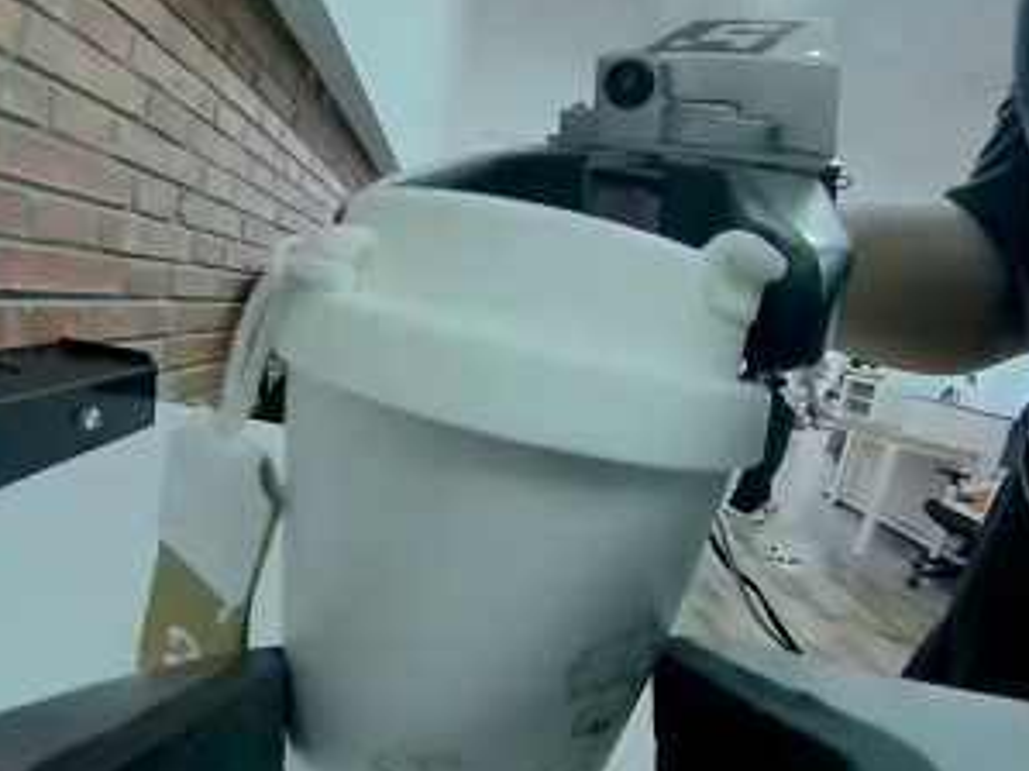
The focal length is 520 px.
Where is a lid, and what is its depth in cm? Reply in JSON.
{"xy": [511, 321], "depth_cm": 5.5}
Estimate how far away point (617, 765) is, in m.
0.205
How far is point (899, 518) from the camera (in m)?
2.903
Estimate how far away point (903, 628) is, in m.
1.804
